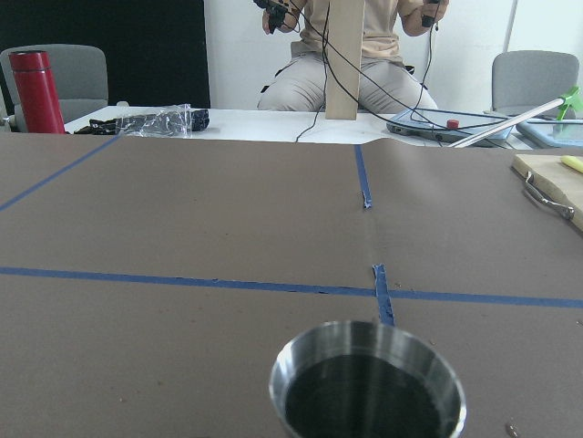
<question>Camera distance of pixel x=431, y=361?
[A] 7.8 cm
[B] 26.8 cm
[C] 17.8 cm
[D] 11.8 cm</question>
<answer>[D]</answer>
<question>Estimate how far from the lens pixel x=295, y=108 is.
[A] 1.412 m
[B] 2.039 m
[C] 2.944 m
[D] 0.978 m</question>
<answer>[A]</answer>
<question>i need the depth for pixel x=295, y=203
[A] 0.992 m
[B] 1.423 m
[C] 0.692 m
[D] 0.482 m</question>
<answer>[D]</answer>
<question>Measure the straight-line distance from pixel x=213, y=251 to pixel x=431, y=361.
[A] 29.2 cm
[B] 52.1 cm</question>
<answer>[A]</answer>
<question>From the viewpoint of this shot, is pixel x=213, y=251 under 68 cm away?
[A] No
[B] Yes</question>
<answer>[B]</answer>
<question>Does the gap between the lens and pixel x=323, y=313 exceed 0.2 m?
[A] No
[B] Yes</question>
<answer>[B]</answer>
